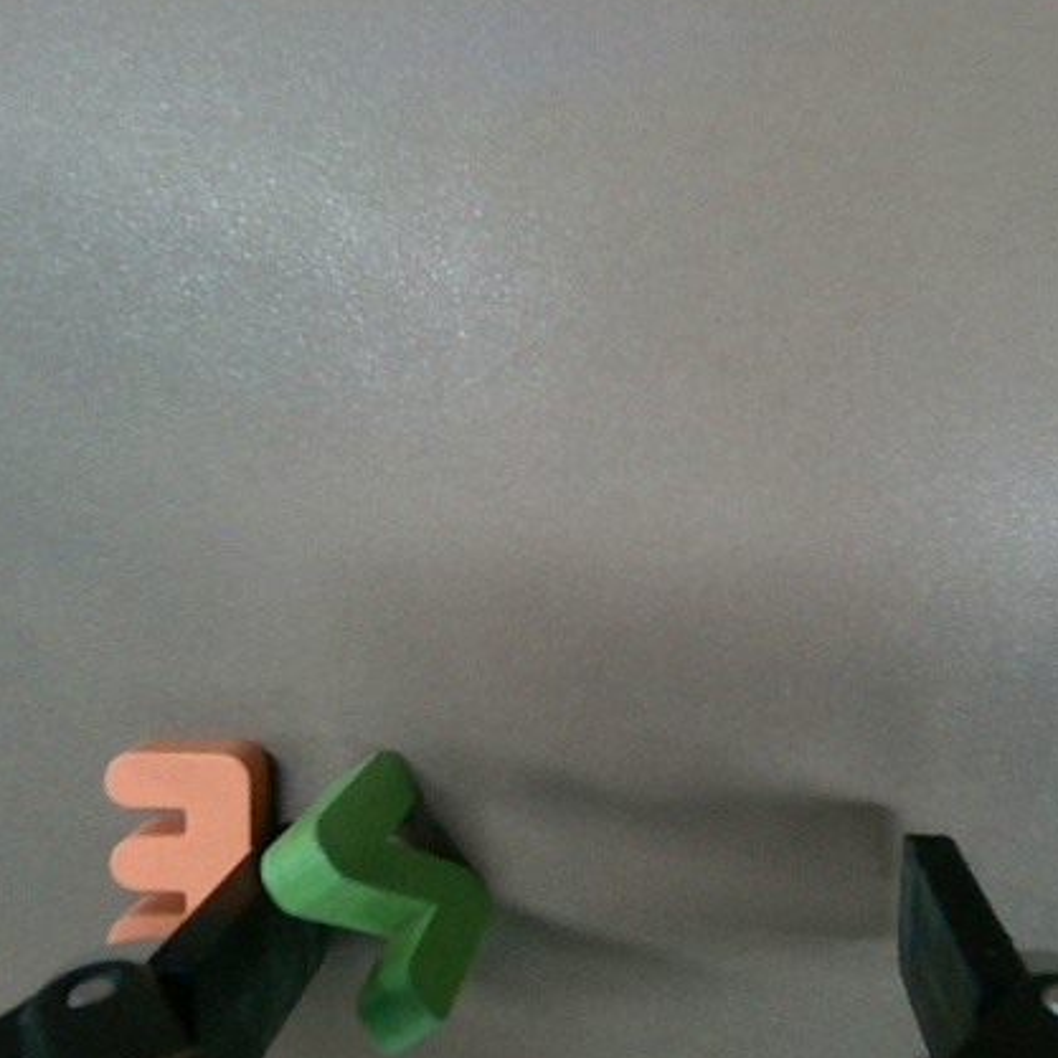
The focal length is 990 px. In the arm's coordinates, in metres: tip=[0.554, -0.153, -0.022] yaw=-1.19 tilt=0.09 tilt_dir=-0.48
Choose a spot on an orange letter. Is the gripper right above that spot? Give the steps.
Orange letter: pixel (173, 858)
Where the gripper would land: (613, 880)
Error right in the picture ≈ -0.065 m
Error up in the picture ≈ 0.012 m
Picture right, in the arm's axes = (cos(yaw), sin(yaw)) = (cos(-1.19), sin(-1.19)) = (0.372, -0.928)
Picture up, in the arm's axes = (-sin(yaw), cos(yaw)) = (0.928, 0.372)
Move = error right * picture right + error up * picture up = -0.065 * (0.372, -0.928) + 0.012 * (0.928, 0.372) = (-0.013, 0.065) m
New position = tip + move = (0.554, -0.153) + (-0.013, 0.065) = (0.541, -0.088) m
Distance to move = sqrt((-0.013)^2 + 0.065^2) = 0.066 m
Lined up (within 0.02 m)? 0.066 >= 0.02, so no
